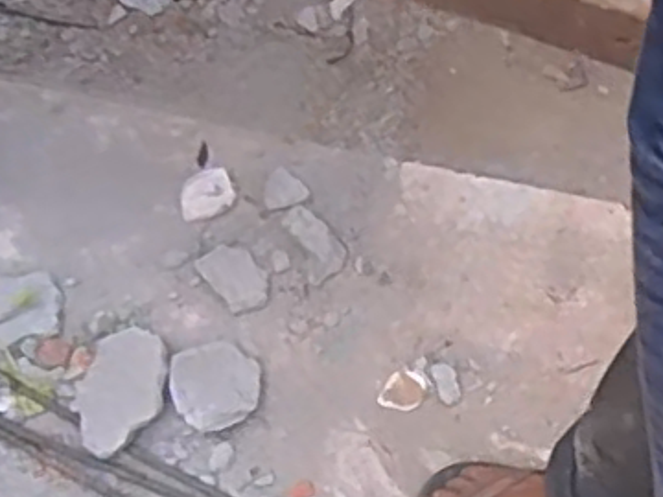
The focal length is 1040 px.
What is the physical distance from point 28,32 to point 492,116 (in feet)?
2.394

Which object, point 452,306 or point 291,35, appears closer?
point 452,306

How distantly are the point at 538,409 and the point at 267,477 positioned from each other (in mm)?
349

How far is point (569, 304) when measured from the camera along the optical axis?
4.459ft

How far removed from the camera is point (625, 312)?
1.343 metres

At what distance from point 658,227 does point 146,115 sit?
49.95 inches

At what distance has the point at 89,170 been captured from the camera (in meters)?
1.524

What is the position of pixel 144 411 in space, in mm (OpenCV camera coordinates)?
(-230, 202, 1303)

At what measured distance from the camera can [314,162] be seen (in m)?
1.488

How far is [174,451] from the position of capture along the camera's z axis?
4.268 ft

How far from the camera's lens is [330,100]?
5.080 ft

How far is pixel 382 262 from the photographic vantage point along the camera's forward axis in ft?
4.633

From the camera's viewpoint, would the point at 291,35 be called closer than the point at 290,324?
No

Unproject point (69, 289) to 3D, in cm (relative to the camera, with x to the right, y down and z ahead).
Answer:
(-34.5, 5.6, 141.6)

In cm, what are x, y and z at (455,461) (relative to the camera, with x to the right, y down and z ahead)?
(15.3, 26.3, 126.8)

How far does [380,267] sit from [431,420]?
8.99 inches

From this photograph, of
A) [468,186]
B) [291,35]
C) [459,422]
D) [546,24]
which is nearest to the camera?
[546,24]

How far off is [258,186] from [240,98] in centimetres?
15.7

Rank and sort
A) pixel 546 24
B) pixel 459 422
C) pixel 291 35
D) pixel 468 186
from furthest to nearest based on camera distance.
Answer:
pixel 291 35
pixel 468 186
pixel 459 422
pixel 546 24

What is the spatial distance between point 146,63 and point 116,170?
192mm

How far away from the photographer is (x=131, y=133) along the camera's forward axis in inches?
61.04

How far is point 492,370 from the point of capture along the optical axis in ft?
4.345

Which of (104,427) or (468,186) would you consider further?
(468,186)
